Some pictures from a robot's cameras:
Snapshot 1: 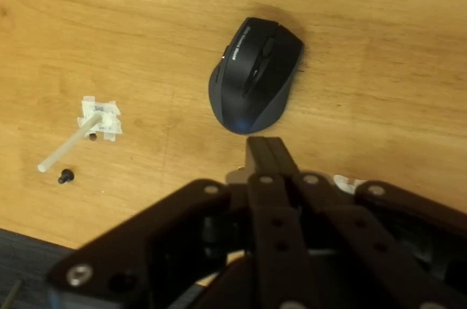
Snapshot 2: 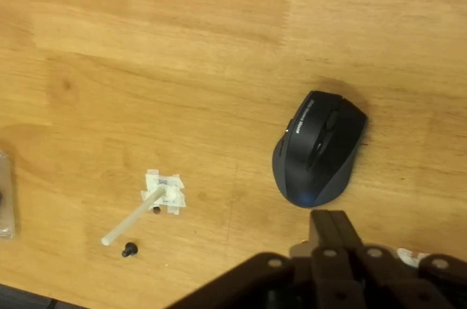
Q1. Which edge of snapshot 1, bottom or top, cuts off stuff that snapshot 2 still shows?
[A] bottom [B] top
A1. B

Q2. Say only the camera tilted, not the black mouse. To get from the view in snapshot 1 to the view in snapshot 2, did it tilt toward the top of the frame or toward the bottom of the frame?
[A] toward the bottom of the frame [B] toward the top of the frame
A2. B

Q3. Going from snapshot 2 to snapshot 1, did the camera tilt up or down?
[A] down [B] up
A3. A

